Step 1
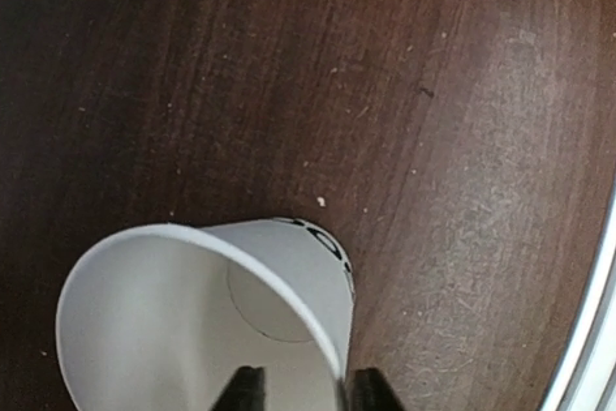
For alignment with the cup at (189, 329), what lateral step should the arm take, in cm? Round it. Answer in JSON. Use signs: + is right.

{"right_cm": -4}

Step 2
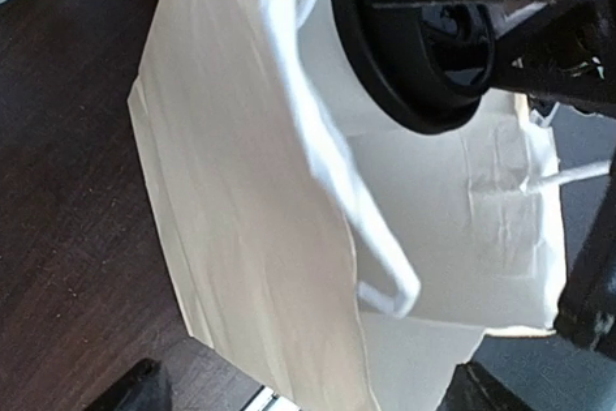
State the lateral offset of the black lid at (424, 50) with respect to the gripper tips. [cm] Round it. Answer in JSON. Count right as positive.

{"right_cm": 4}

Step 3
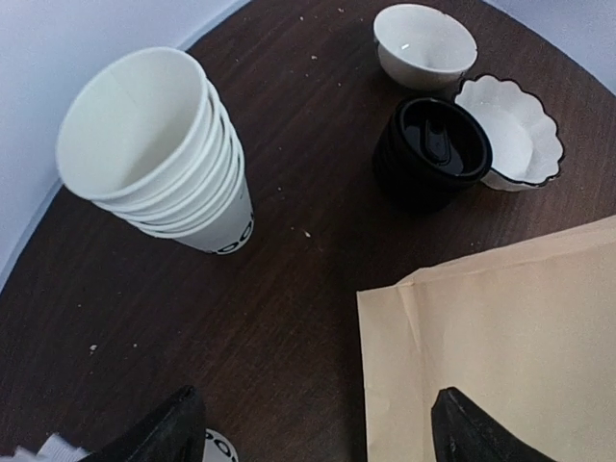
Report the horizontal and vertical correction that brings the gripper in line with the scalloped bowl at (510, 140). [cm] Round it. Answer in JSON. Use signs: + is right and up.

{"right_cm": 22, "up_cm": 6}

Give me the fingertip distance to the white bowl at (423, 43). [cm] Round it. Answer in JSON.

{"estimate_cm": 40}

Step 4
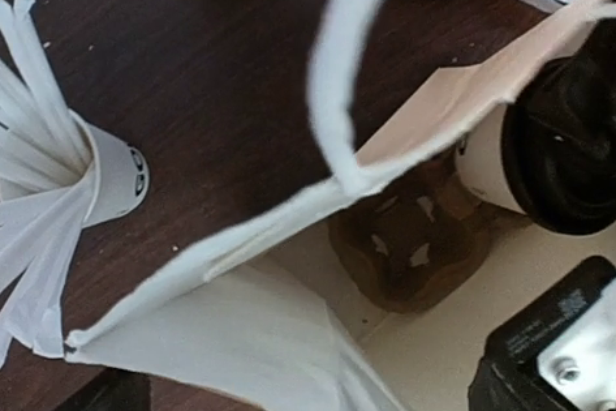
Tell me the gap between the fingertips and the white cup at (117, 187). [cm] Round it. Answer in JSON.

{"estimate_cm": 23}

